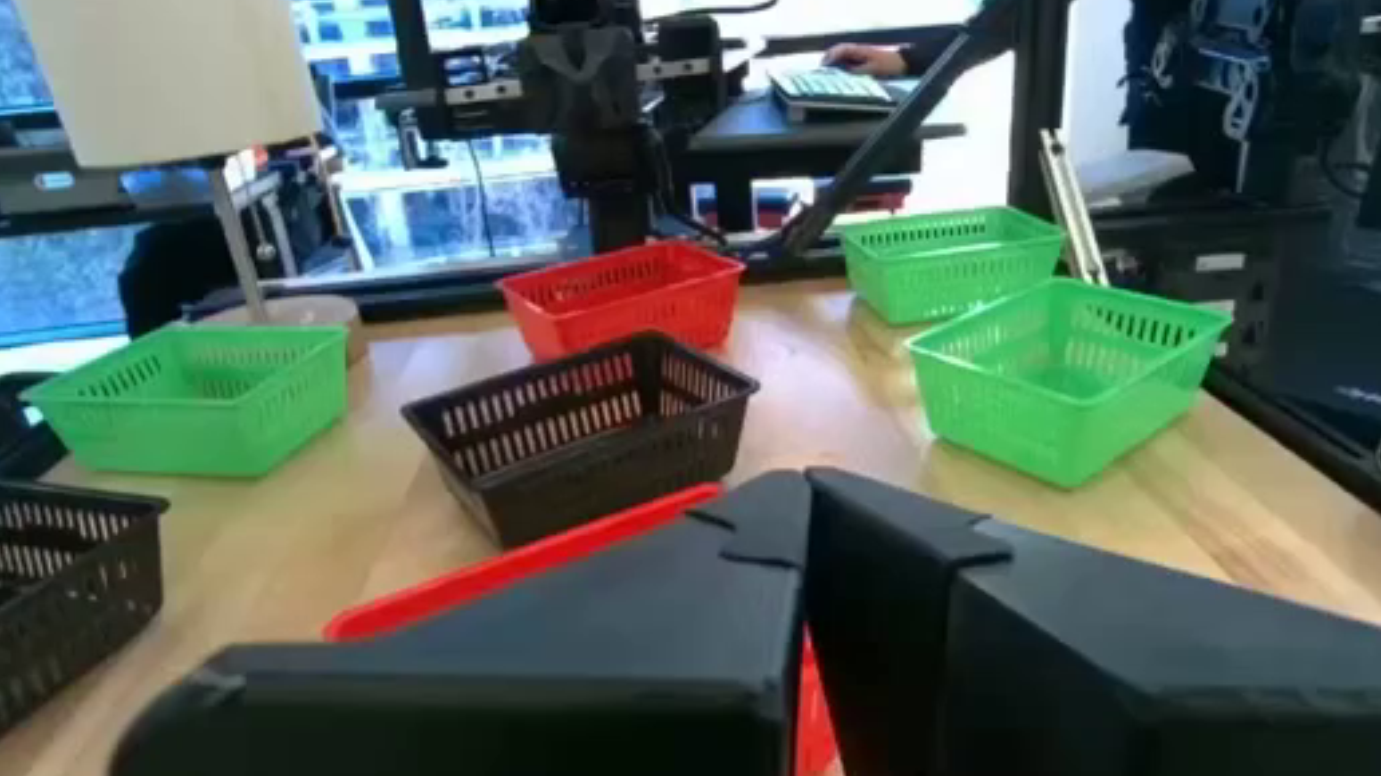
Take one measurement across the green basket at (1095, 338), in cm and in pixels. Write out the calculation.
Actual size ≈ 16.9 cm
Edges: (912, 348), (1189, 409)
Size in pixels = sqrt((1189 - 912)^2 + (409 - 348)^2) = 284 px
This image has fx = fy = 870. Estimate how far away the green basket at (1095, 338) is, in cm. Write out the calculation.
Distance from the camera = focal length * actual size / size in pixels = 870 * 16.9 / 284 = 51.8 cm
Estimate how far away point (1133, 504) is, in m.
0.419
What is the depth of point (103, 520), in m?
0.388
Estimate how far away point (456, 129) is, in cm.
58.1
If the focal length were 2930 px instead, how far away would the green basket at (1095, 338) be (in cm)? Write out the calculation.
Distance from the camera = focal length * actual size / size in pixels = 2930 * 16.9 / 284 = 174.4 cm
